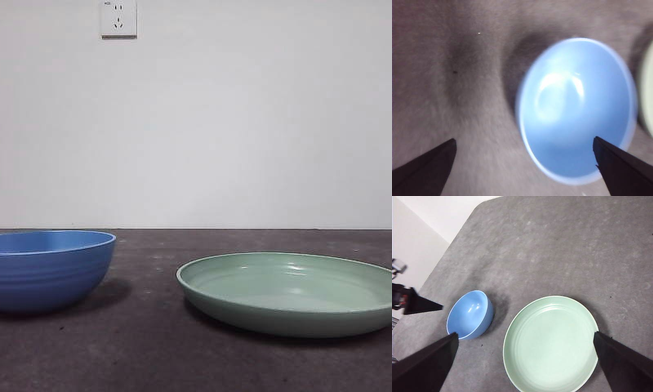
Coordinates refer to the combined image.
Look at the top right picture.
Query: Depth to the plate at (647,94), please. Answer in centimeters.
Result: 27.4
Query: Depth to the bowl at (575,106), please. Answer in centimeters.
Result: 23.7
Query: For alignment with the plate at (647,94), is a rightward move of the end effector required?
Result: Yes.
